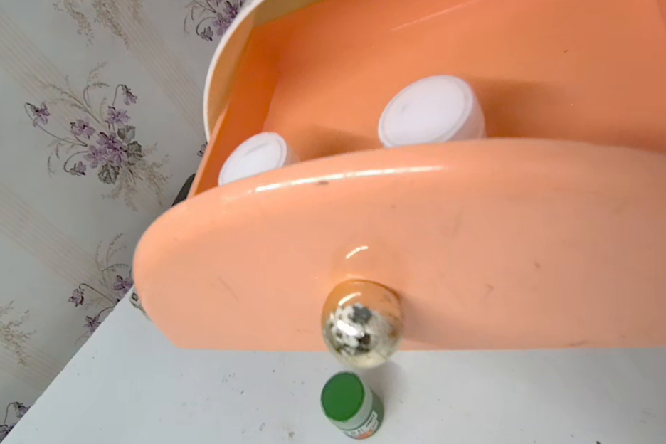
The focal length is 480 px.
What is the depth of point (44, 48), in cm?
48.8
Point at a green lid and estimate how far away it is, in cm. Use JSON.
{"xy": [343, 392], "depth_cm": 31.5}
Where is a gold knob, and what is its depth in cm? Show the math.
Location: (362, 312)
Edge pixels: (362, 281), (362, 368)
Size in the image = 368 - 281 = 87 px
True size ≈ 2.2 cm
Distance from the camera = focal length · true size / size in the image = 480 · 2.2 / 87 = 12.1 cm
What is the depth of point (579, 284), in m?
0.112
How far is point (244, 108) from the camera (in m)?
0.227
